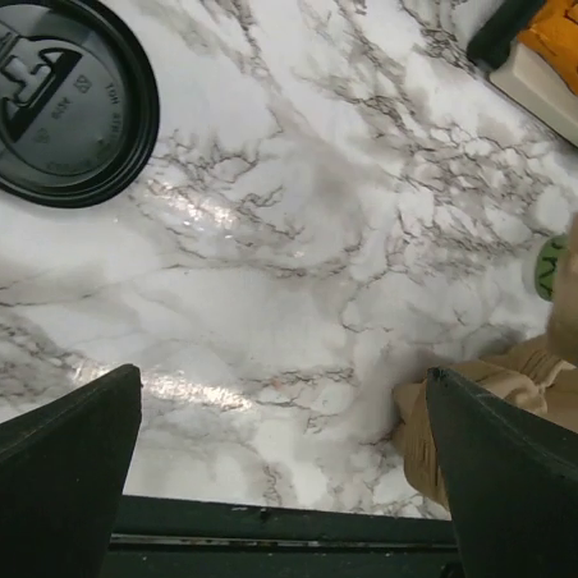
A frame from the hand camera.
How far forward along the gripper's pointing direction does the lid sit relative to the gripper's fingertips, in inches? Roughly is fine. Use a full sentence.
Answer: In the pointing direction, the distance still to close between the jaws and the lid is 5 inches.
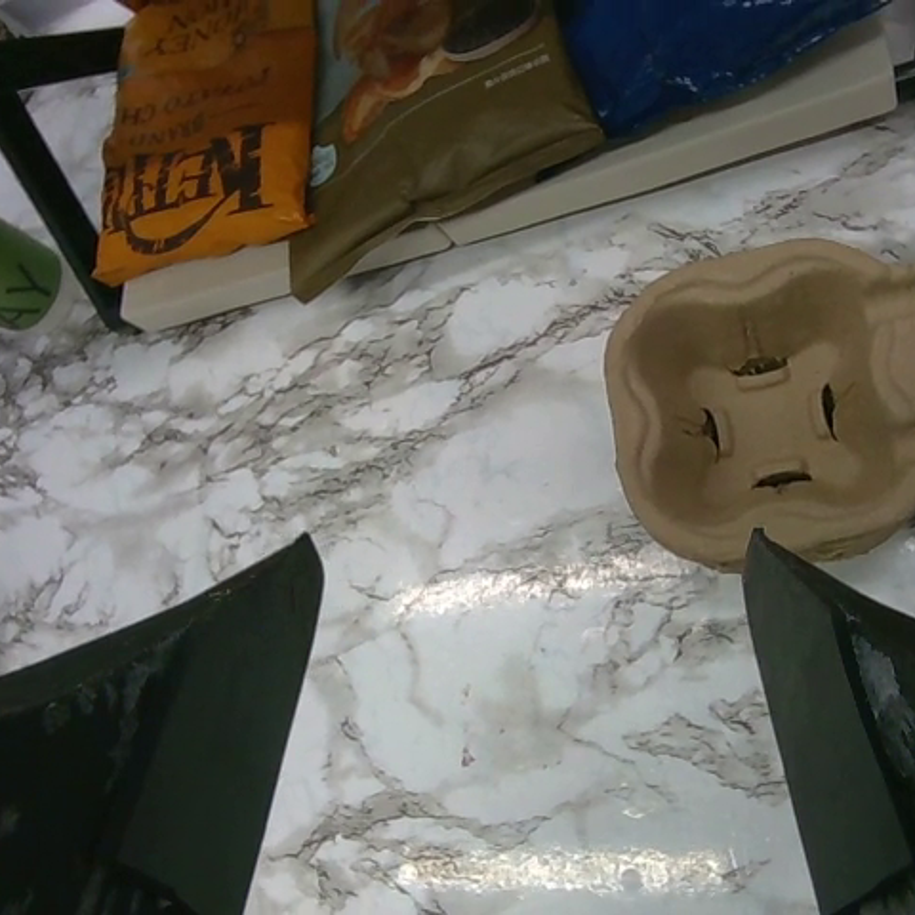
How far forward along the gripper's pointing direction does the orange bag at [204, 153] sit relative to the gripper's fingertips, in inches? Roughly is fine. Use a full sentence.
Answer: In the pointing direction, the distance still to close between the jaws and the orange bag is 13 inches.
